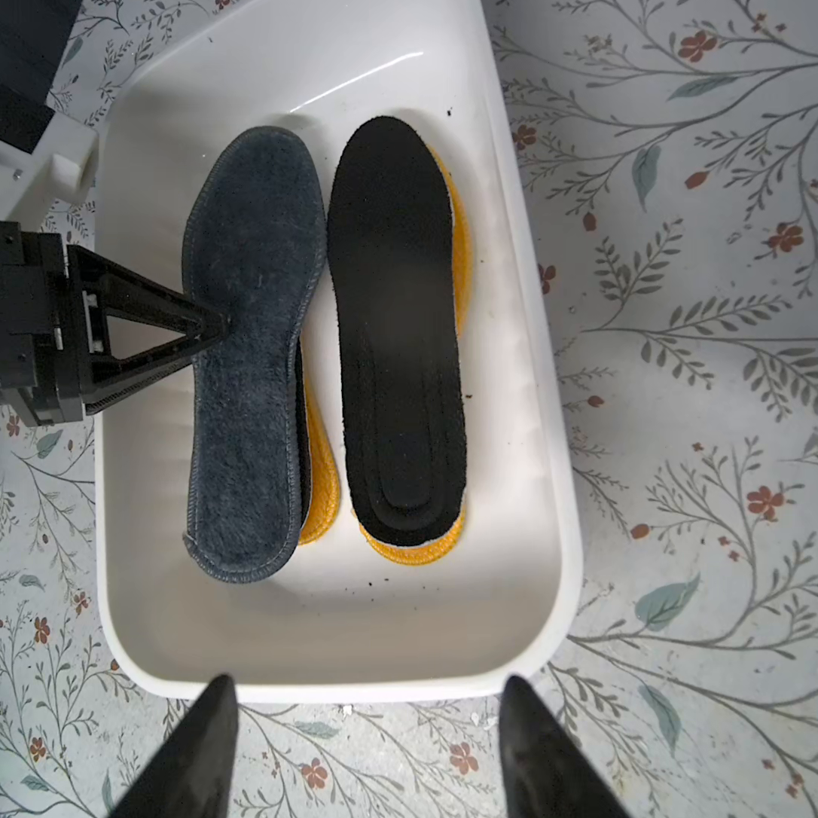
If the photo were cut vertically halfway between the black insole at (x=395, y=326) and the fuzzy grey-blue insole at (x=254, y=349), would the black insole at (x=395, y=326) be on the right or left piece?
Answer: right
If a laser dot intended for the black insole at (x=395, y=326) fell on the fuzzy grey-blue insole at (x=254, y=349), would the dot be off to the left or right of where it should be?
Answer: left
